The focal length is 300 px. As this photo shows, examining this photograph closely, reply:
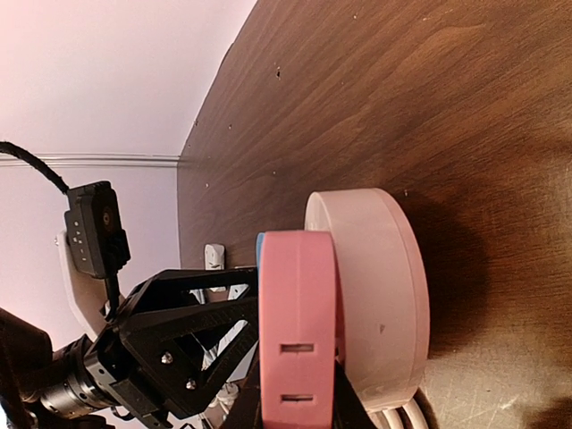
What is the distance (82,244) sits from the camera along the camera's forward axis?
138 mm

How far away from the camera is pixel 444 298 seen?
0.121 m

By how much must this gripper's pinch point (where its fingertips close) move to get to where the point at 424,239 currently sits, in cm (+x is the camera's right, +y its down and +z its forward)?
(6.1, -4.2, 4.1)

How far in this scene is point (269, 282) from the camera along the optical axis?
0.066 m

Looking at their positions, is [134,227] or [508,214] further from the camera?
[134,227]

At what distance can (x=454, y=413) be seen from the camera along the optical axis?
0.108 m

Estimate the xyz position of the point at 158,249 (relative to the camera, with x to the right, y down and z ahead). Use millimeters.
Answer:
(-379, 107, 814)

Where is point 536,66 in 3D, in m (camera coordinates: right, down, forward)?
(0.093, -0.055, 0.079)

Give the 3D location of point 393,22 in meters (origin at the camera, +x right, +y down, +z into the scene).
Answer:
(0.058, -0.107, 0.141)

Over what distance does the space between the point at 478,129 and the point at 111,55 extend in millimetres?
531

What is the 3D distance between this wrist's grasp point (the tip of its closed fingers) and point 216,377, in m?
0.078

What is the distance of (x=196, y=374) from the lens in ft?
0.484

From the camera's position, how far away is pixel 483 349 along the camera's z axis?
3.98 inches

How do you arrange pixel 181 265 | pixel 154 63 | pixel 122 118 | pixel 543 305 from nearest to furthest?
pixel 543 305, pixel 154 63, pixel 122 118, pixel 181 265

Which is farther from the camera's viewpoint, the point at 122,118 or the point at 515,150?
the point at 122,118

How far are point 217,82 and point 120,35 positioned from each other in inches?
7.22

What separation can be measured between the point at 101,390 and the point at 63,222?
29.72 inches

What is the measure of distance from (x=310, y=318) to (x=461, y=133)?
0.339 ft

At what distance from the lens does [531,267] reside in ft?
0.284

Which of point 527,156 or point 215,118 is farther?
point 215,118

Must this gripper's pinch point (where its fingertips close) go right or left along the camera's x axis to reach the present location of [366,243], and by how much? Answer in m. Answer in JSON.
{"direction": "right", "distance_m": 0.023}

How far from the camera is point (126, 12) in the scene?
321 mm

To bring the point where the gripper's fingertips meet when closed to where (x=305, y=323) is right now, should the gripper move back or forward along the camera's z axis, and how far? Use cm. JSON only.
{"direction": "back", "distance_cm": 3.0}

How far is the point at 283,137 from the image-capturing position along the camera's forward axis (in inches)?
10.09

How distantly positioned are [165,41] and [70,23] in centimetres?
16.1

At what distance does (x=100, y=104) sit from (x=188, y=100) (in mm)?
197

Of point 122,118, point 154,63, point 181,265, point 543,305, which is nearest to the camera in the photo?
point 543,305
